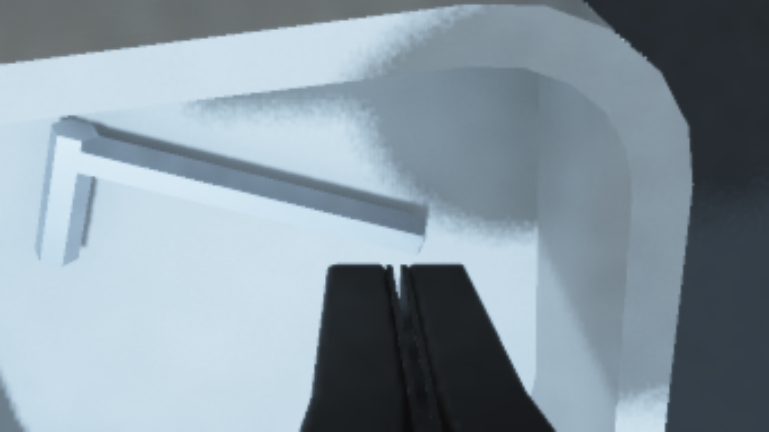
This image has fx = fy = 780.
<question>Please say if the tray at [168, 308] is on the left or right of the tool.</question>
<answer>left</answer>
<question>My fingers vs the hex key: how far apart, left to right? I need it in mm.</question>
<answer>left by 30</answer>
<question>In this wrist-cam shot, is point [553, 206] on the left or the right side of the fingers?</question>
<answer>right</answer>
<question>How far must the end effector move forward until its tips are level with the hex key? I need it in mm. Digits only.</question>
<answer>51</answer>
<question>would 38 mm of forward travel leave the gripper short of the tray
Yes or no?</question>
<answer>Yes</answer>
